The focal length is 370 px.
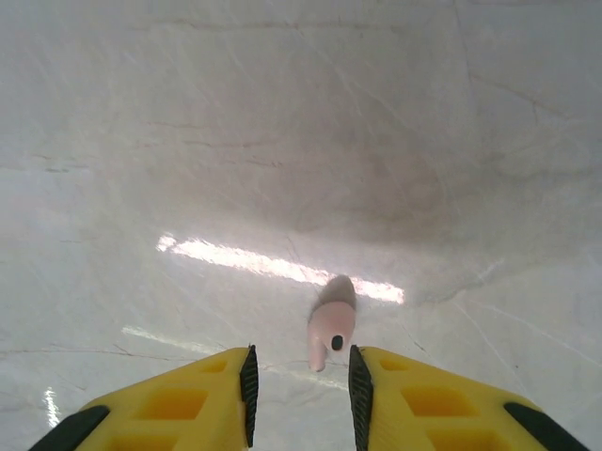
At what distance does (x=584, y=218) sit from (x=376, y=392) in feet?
0.26

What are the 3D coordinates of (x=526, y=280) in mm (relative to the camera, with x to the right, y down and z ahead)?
(69, 16, 110)

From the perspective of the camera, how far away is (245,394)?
7.8 cm

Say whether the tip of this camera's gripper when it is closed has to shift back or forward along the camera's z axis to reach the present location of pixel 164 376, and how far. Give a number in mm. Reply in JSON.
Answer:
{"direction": "back", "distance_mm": 19}

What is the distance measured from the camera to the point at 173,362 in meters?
0.15

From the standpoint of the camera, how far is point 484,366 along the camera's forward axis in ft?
0.41

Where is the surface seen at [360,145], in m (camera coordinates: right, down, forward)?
(0.018, -0.023, 0.102)

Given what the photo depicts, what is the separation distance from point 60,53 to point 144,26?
2.8 centimetres

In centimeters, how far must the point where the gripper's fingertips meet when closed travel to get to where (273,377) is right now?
5.9

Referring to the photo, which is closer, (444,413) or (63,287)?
(444,413)

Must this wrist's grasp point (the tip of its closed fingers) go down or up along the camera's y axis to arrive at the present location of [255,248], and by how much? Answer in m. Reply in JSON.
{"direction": "up", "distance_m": 0.028}

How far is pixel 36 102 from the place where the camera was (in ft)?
0.38

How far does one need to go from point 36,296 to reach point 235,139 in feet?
0.37

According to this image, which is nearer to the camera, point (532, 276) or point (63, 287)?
point (532, 276)

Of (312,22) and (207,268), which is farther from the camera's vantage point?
(207,268)

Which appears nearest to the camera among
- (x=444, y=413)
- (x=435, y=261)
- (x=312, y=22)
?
(x=444, y=413)

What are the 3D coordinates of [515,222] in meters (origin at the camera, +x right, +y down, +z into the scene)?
(0.062, -0.001, 0.104)

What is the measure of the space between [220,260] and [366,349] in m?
0.06

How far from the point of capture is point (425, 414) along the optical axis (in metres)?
0.07

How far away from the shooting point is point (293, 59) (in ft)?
0.32

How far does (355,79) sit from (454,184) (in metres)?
0.04

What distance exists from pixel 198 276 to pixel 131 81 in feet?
0.22

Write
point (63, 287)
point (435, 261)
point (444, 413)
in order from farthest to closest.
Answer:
point (63, 287) → point (435, 261) → point (444, 413)

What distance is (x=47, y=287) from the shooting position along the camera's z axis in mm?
147

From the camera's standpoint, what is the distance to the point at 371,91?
0.315 feet

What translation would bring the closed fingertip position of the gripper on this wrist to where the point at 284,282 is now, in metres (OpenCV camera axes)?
(-0.006, -0.016, 0.033)

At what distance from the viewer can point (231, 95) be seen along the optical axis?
0.337 ft
